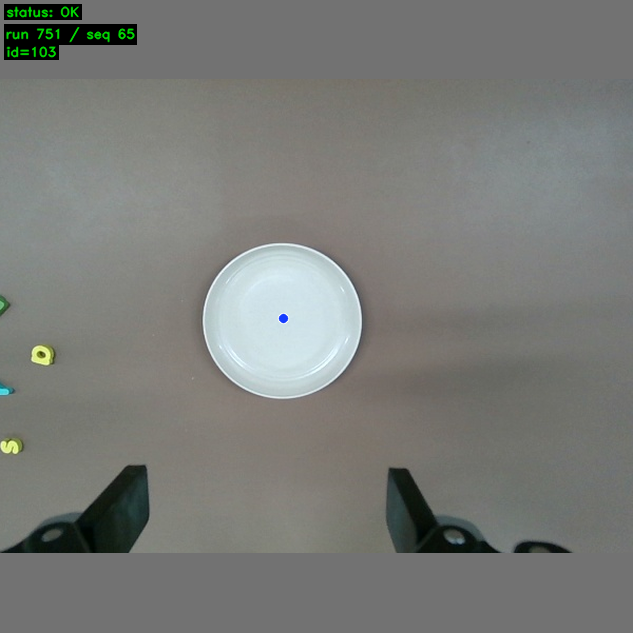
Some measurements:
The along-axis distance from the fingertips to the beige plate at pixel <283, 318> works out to 371 mm.
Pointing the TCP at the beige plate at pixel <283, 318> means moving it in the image up.
